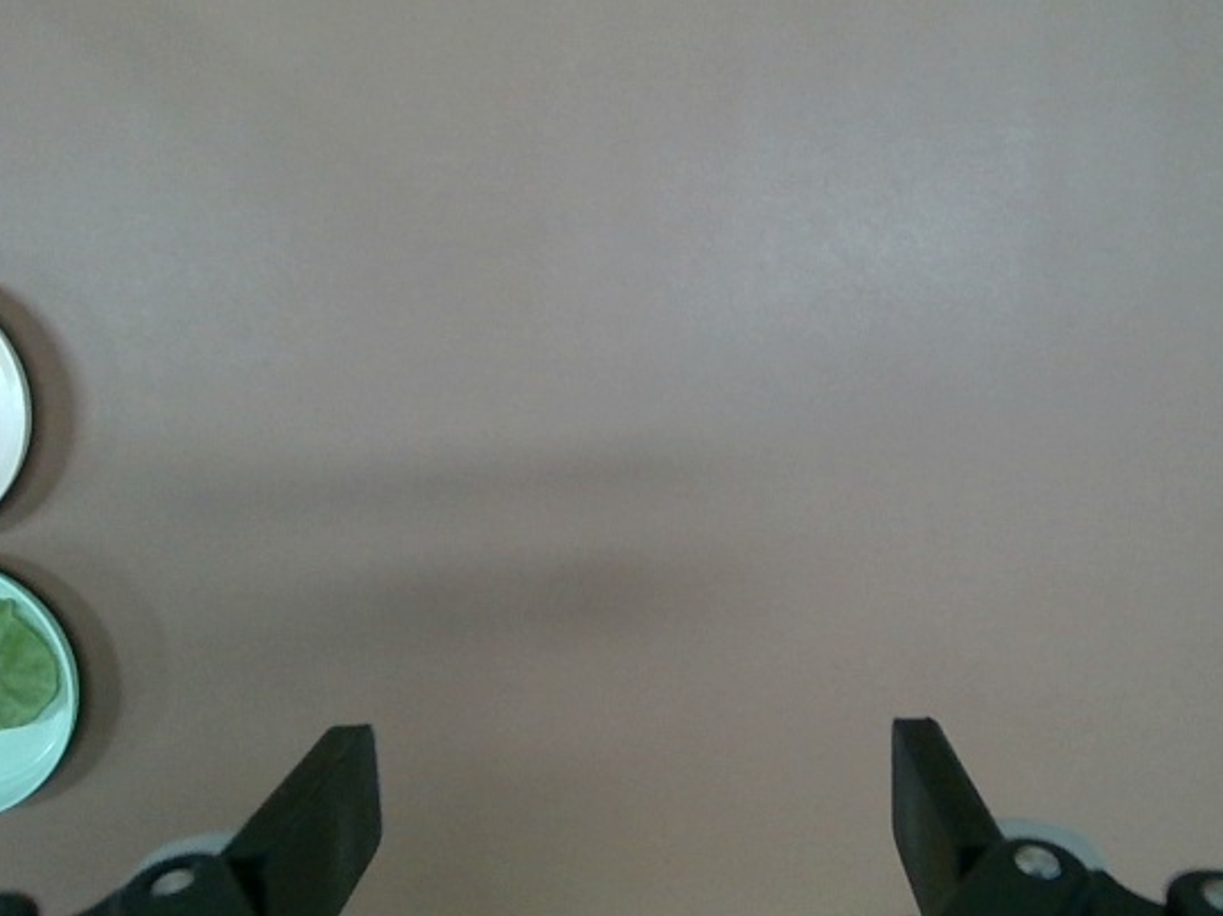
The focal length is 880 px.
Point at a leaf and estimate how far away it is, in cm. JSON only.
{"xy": [10, 659], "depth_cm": 63.1}
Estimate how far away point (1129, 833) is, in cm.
62.5
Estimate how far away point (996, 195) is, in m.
0.584
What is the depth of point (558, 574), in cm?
62.0
